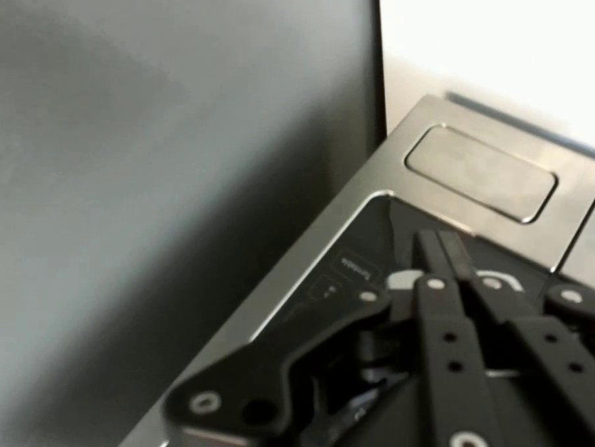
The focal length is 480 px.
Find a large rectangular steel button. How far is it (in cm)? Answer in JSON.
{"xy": [482, 173], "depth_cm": 22.0}
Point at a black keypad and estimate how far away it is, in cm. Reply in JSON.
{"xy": [351, 268], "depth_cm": 20.1}
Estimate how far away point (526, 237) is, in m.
0.201
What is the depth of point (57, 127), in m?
0.170
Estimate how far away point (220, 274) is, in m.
0.297
